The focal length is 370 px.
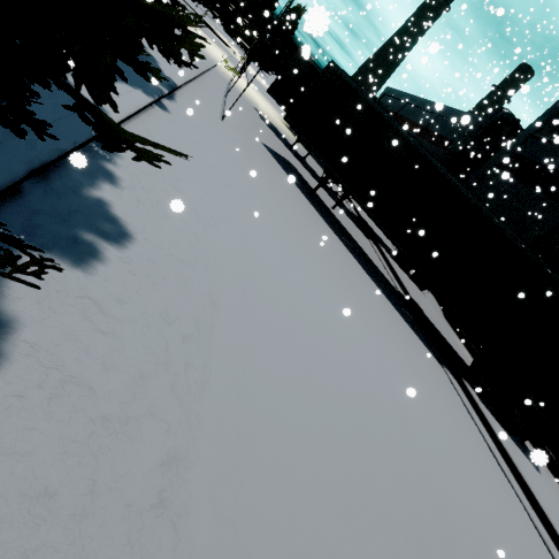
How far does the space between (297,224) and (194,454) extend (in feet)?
28.0

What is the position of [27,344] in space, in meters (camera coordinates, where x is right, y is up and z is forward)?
(-1.76, -0.46, 2.58)

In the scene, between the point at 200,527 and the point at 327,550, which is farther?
the point at 327,550

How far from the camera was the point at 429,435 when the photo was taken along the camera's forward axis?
276 inches

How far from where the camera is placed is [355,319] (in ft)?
28.6

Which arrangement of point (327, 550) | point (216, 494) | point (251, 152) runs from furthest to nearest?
point (251, 152), point (327, 550), point (216, 494)

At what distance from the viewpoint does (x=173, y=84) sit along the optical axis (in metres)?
10.4

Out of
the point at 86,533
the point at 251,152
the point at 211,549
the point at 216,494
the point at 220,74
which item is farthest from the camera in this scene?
the point at 220,74

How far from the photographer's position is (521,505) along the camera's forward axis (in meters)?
8.01

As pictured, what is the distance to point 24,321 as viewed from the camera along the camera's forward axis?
2.67 metres

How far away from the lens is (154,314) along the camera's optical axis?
12.2 ft

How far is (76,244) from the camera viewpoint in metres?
3.60

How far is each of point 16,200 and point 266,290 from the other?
3673 millimetres

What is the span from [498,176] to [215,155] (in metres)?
22.9

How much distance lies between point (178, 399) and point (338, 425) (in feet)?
8.43

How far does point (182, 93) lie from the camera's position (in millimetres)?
11320

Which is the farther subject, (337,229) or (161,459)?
(337,229)

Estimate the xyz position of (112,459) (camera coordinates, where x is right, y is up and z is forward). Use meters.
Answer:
(-1.12, -1.21, 2.44)

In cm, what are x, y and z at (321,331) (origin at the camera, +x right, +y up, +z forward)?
(78, -98, 674)

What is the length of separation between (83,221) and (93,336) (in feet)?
4.94

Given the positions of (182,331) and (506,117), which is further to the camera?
(506,117)

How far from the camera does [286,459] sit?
12.3 feet

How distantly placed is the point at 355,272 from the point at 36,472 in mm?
10920
